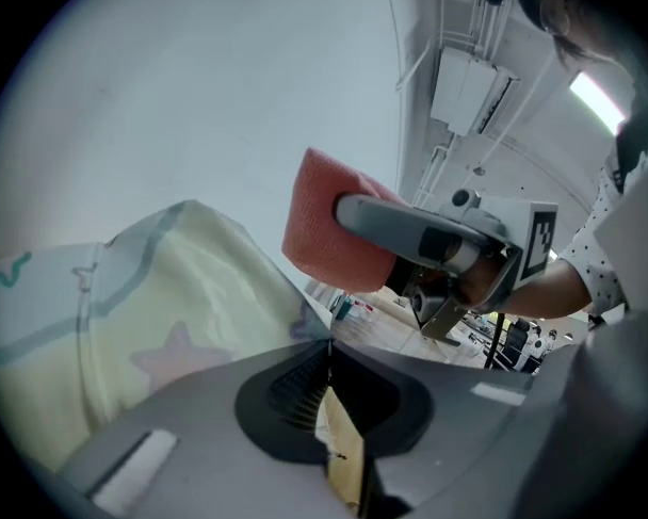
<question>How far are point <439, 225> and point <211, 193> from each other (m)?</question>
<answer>0.383 m.</answer>
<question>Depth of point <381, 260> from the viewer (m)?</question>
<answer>0.125 m.</answer>
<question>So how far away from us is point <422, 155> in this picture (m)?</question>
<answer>2.461 m.</answer>
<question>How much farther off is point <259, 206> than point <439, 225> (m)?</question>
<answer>0.327 m.</answer>
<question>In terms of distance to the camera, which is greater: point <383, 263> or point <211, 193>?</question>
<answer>Point <211, 193>.</answer>
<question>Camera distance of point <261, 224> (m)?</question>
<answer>0.453 m.</answer>
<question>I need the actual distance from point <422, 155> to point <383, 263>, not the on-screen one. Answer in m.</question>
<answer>3.569 m.</answer>
